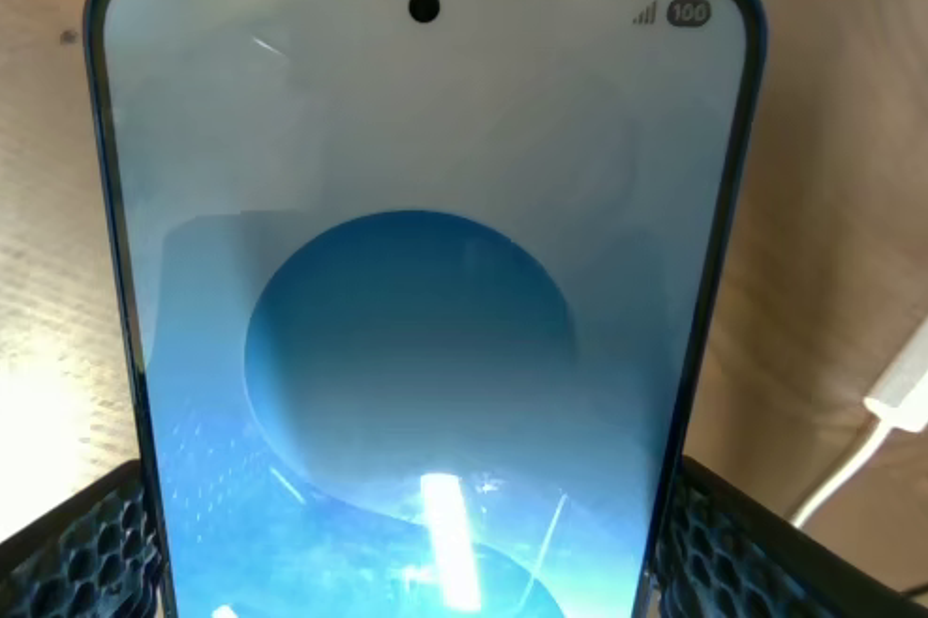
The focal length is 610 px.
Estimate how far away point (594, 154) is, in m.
0.07
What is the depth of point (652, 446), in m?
0.09
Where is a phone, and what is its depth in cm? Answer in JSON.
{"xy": [421, 138], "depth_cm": 7.2}
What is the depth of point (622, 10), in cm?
6.7
